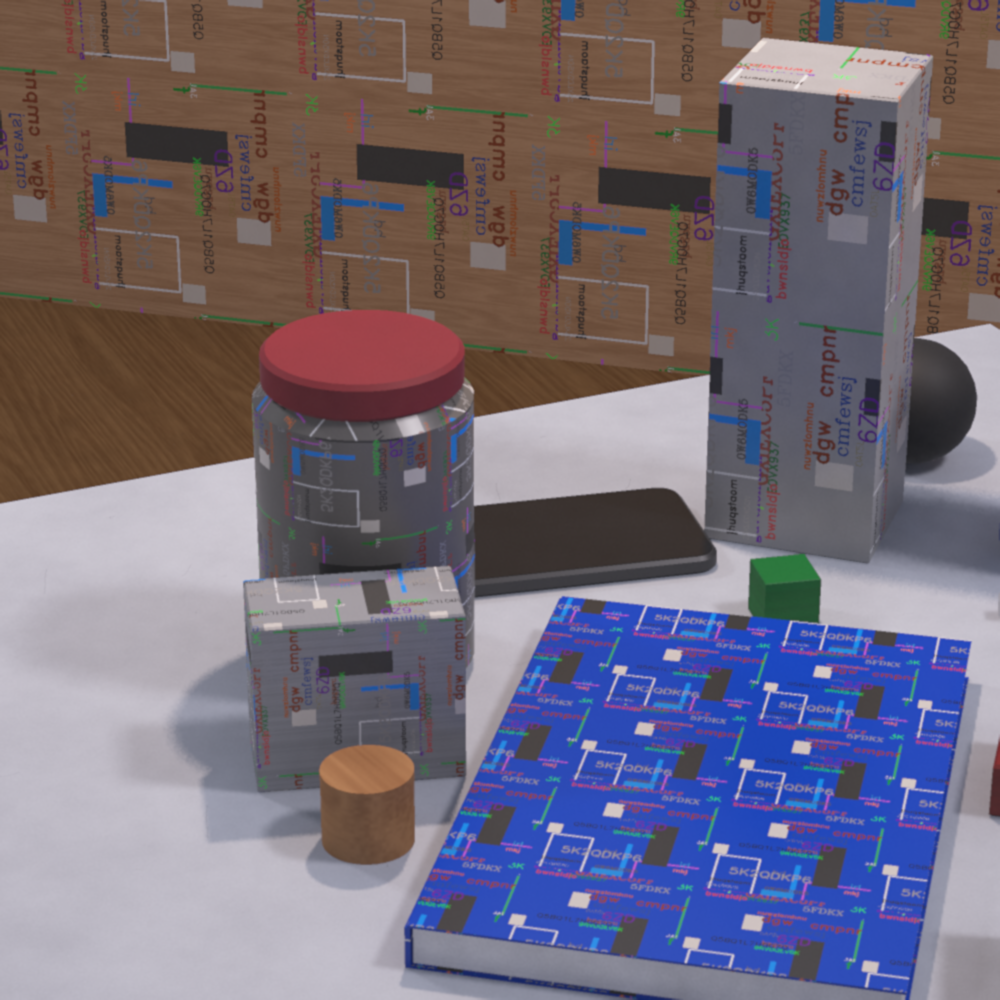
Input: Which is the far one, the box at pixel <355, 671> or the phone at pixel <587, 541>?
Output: The phone
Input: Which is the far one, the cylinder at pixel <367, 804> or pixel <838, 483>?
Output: Pixel <838, 483>
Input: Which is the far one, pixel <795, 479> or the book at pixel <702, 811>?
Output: Pixel <795, 479>
